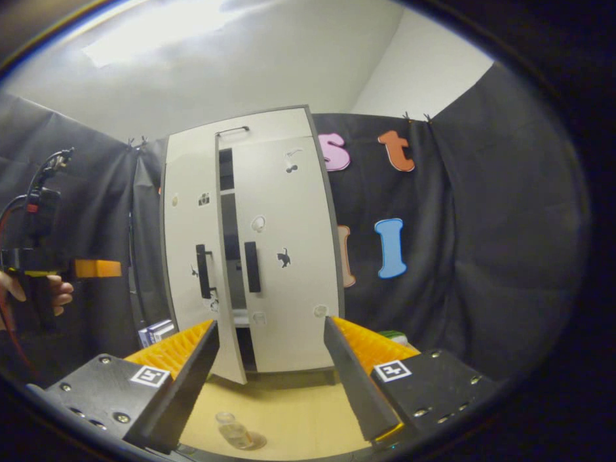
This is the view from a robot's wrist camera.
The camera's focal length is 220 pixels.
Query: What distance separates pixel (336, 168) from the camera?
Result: 38.5 inches
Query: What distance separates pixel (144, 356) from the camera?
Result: 2.6 inches
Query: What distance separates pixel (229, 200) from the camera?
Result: 25.2 inches
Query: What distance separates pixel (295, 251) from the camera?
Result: 21.9 inches
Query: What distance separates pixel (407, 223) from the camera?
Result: 39.1 inches
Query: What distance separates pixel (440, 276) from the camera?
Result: 39.0 inches
